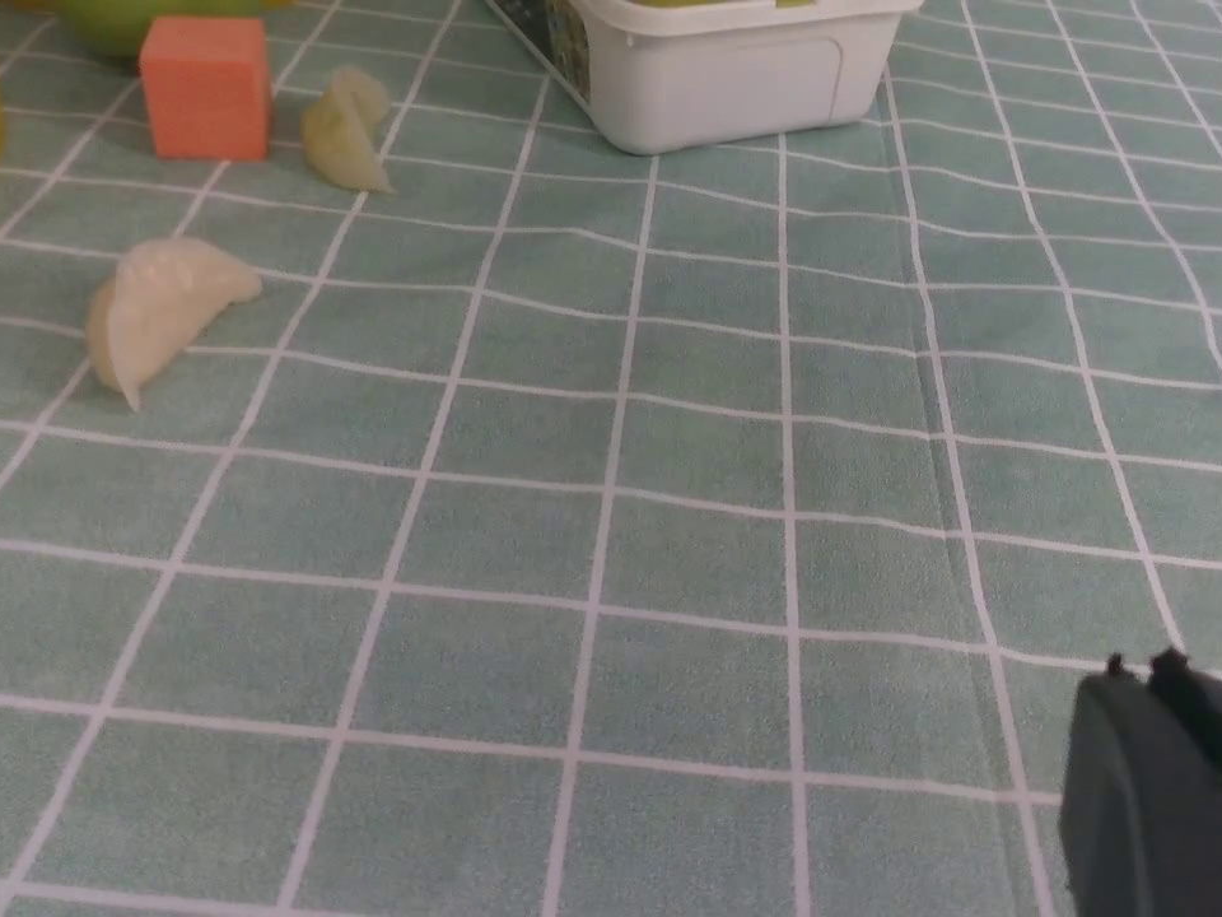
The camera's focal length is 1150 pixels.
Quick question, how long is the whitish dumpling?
~1.9 in
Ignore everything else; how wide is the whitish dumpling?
~1.1 in
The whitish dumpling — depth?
~12.2 in
